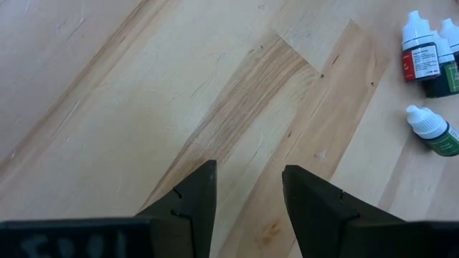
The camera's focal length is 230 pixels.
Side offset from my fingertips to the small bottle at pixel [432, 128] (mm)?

125 millimeters right

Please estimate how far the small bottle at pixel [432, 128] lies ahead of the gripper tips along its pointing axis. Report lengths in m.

0.050 meters

